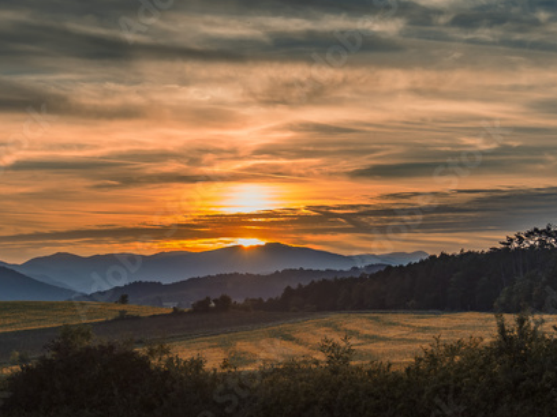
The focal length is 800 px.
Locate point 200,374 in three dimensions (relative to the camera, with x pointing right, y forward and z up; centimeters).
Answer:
(-292, 2967, -618)

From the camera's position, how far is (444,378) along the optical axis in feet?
87.4

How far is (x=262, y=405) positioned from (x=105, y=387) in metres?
6.24

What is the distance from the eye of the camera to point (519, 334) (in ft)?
87.9

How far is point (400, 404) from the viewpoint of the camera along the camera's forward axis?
87.2ft

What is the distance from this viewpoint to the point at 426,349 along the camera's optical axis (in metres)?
29.0

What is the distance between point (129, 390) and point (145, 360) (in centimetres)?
129

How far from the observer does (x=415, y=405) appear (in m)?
26.6

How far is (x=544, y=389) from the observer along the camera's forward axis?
25.5 meters

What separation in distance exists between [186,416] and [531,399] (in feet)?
38.8

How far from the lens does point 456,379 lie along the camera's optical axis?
26.6 m

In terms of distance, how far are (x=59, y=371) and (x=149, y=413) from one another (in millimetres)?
3903

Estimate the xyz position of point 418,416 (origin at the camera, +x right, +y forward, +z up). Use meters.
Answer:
(4.62, 26.40, -6.89)

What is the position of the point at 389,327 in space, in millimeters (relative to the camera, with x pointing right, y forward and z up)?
(10552, 75801, -11372)

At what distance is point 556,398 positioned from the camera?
2511 centimetres

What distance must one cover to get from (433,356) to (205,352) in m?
31.4

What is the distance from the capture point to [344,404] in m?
26.9

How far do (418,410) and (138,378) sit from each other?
10.4 metres
